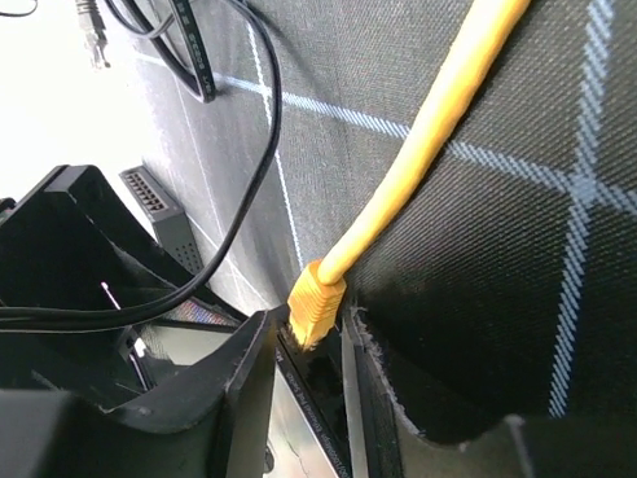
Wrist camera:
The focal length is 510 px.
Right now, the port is 0.8 cm from the gripper tips.
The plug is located 1.3 cm from the end effector's fingertips.
